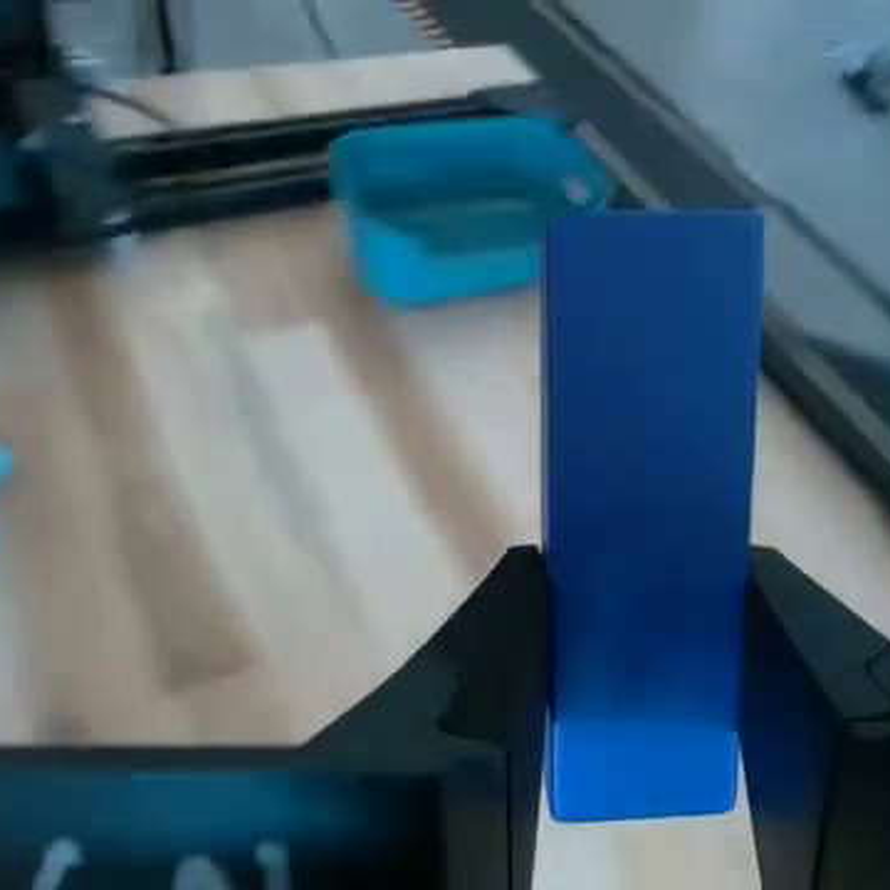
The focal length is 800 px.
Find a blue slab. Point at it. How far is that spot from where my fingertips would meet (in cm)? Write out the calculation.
Where the fingertips would meet: pixel (614, 585), depth ~ 10.9 cm
Blue slab: pixel (651, 273), depth ~ 8.9 cm
Ahead = object depth - fingertip depth = 8.9 - 10.9 = -2.0 cm
Right of the fingertips ~ 0.2 cm
Down from the fingertips ~ -3.8 cm
Total distance = sqrt(ahead**2 + right**2 + down**2) = sqrt((-2.0)**2 + 0.2**2 + (-3.8)**2) = 4.3 cm
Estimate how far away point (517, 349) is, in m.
0.47
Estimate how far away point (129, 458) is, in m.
0.38
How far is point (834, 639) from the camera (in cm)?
7.7
